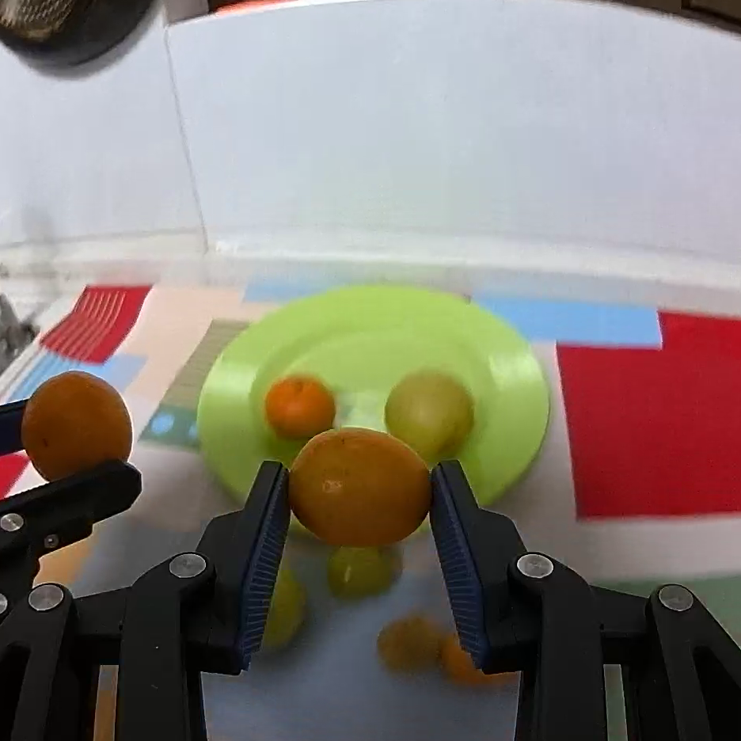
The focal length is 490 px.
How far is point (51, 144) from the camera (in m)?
0.380
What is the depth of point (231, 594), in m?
0.072
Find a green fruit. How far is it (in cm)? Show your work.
Pixel: (429, 413)
Opposite edges: (397, 384), (465, 440)
Apparent size = √((465 - 397)² + (440 - 384)²) = 88 px
Physical size ≈ 4.7 cm
Distance = focal length · physical size / apparent size = 490 · 4.7 / 88 = 26.2 cm
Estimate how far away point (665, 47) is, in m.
0.242
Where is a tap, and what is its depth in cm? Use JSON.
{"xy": [6, 331], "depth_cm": 40.9}
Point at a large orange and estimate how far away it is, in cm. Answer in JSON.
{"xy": [77, 424], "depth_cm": 12.9}
